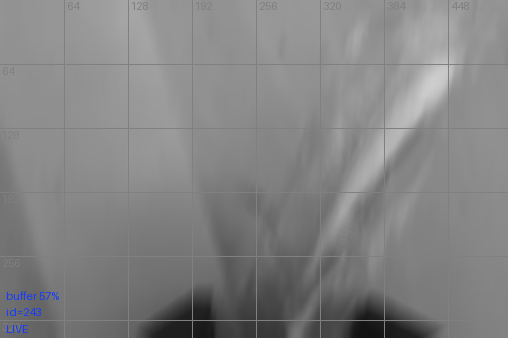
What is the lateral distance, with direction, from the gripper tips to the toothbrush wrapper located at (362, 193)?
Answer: 0.016 meters to the right
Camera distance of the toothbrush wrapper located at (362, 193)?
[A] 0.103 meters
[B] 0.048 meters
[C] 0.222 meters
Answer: [A]
